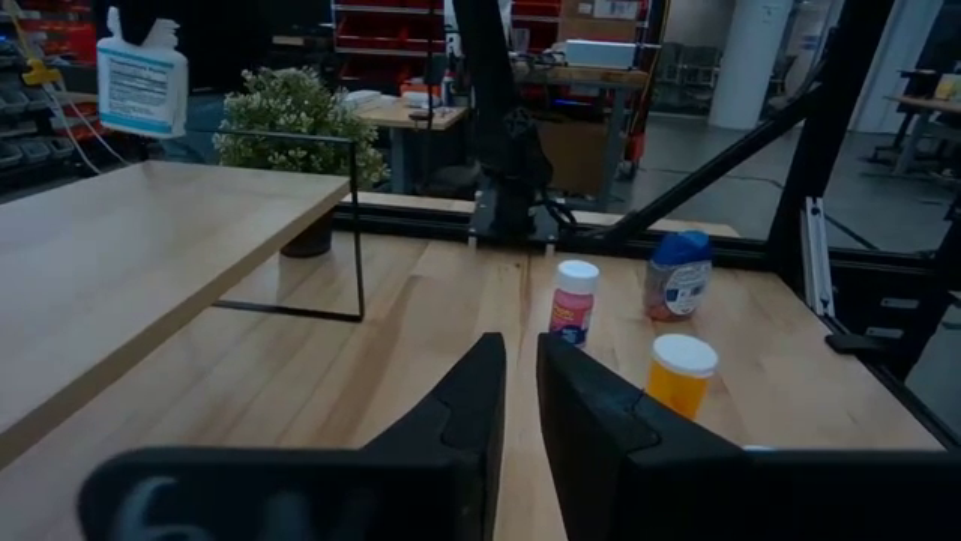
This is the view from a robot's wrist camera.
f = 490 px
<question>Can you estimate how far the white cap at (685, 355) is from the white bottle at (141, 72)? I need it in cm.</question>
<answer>44.2</answer>
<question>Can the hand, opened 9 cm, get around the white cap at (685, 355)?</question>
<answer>Yes</answer>
